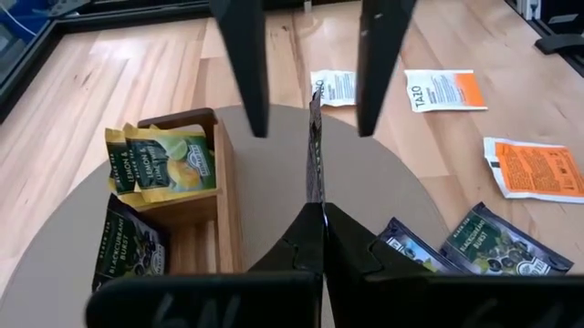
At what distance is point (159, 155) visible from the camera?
24.5cm

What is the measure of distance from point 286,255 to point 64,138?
403mm

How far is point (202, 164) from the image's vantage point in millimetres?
268

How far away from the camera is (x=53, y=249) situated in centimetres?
27.1

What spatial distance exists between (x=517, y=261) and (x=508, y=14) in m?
0.40

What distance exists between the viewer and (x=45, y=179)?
320mm

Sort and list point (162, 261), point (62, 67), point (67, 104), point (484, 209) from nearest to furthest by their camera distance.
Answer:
point (162, 261)
point (484, 209)
point (67, 104)
point (62, 67)

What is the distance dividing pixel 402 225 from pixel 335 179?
0.248 feet

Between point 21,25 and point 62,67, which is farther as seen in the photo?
point 21,25

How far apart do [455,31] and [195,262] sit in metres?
0.46

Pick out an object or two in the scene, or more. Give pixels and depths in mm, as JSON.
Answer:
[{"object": "dark packet", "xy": [132, 251], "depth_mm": 206}]

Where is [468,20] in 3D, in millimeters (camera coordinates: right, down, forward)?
(261, -219, 438)

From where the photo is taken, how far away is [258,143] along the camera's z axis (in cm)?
32.5

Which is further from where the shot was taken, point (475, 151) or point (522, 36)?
point (522, 36)

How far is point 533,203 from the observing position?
26.4 cm

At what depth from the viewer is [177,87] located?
0.40 meters

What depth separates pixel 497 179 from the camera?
27.4cm

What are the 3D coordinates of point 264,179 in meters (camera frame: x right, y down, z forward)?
(-0.030, 0.013, 0.297)
